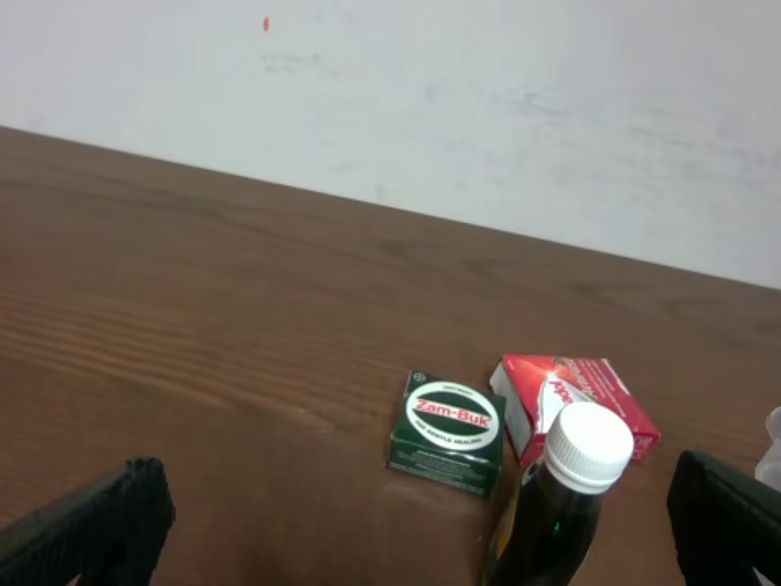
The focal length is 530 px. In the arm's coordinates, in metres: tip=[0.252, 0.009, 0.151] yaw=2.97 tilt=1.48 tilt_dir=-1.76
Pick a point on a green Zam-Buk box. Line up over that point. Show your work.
Green Zam-Buk box: pixel (448, 432)
Spot straight below the gripper: below the picture
Gap right in the picture ≈ 0.052 m
Gap up in the picture ≈ 0.149 m
Picture right, in the arm's axes = (cos(yaw), sin(yaw)) = (cos(2.97), sin(2.97)) = (-0.985, 0.171)
Picture up, in the arm's axes = (-sin(yaw), cos(yaw)) = (-0.171, -0.985)
Move = gap right * picture right + gap up * picture up = 0.052 * (-0.985, 0.171) + 0.149 * (-0.171, -0.985) = (-0.077, -0.138) m
Target = tip + move = (0.252, 0.009) + (-0.077, -0.138) = (0.175, -0.129) m
Length of the move = sqrt((-0.077)^2 + (-0.138)^2) = 0.158 m
Lined up to begin with (within 0.02 m)? 0.158 >= 0.02, so no
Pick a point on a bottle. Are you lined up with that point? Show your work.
Bottle: pixel (545, 526)
Spot straight below the gripper: below the picture
Gap right in the picture ≈ 0.074 m
Gap up in the picture ≈ 0.063 m
Picture right, in the arm's axes = (cos(yaw), sin(yaw)) = (cos(2.97), sin(2.97)) = (-0.985, 0.171)
Picture up, in the arm's axes = (-sin(yaw), cos(yaw)) = (-0.171, -0.985)
Move = gap right * picture right + gap up * picture up = 0.074 * (-0.985, 0.171) + 0.063 * (-0.171, -0.985) = (-0.084, -0.049) m
Target = tip + move = (0.252, 0.009) + (-0.084, -0.049) = (0.168, -0.040) m
Length of the move = sqrt((-0.084)^2 + (-0.049)^2) = 0.097 m
Lined up (within 0.02 m)? 0.097 >= 0.02, so no
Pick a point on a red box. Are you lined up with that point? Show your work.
Red box: pixel (542, 381)
Spot straight below the gripper: below the picture
Gap right in the picture ≈ 0.114 m
Gap up in the picture ≈ 0.194 m
Picture right, in the arm's axes = (cos(yaw), sin(yaw)) = (cos(2.97), sin(2.97)) = (-0.985, 0.171)
Picture up, in the arm's axes = (-sin(yaw), cos(yaw)) = (-0.171, -0.985)
Move = gap right * picture right + gap up * picture up = 0.114 * (-0.985, 0.171) + 0.194 * (-0.171, -0.985) = (-0.145, -0.172) m
Target = tip + move = (0.252, 0.009) + (-0.145, -0.172) = (0.107, -0.163) m
Length of the move = sqrt((-0.145)^2 + (-0.172)^2) = 0.225 m
Lined up (within 0.02 m)? 0.225 >= 0.02, so no
